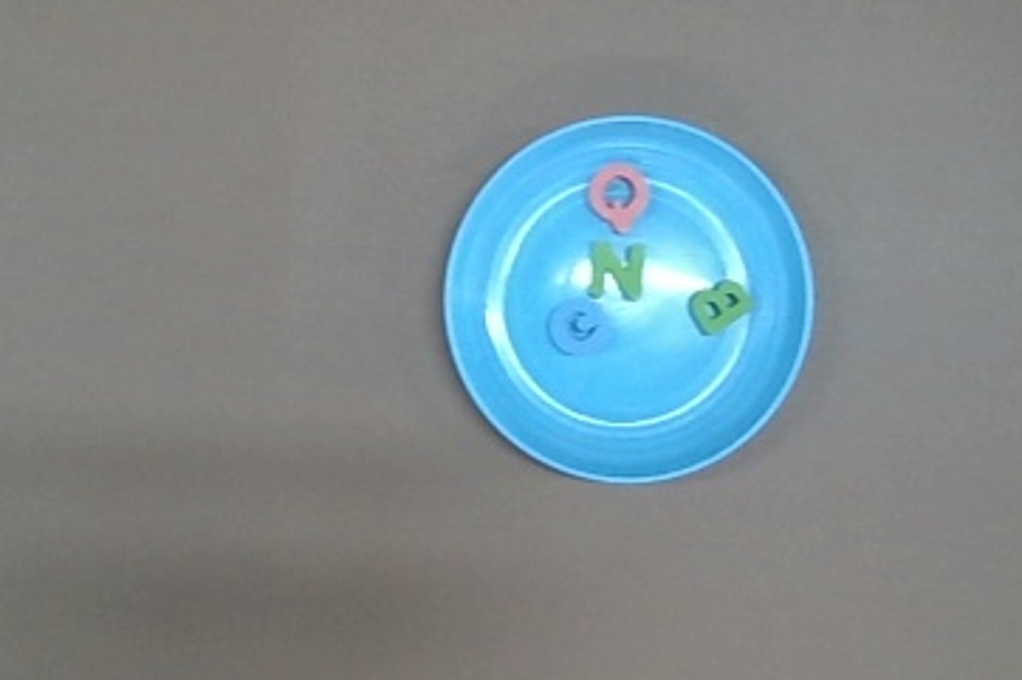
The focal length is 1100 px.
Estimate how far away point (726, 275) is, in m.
0.605
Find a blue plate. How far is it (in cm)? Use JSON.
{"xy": [630, 303], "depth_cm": 60.6}
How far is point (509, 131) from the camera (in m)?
0.611
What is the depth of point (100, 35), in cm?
61.3
